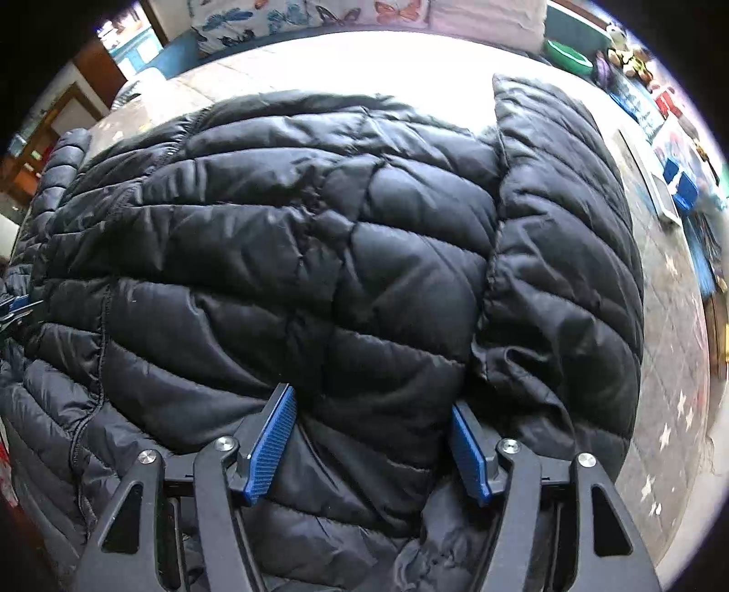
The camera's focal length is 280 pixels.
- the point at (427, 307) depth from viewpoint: 95 mm.
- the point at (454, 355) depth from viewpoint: 96 mm.
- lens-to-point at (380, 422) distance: 99 mm.
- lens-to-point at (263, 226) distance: 104 mm.
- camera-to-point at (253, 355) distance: 106 mm.
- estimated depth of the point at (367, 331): 100 mm.
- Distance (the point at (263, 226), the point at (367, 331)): 60 mm.
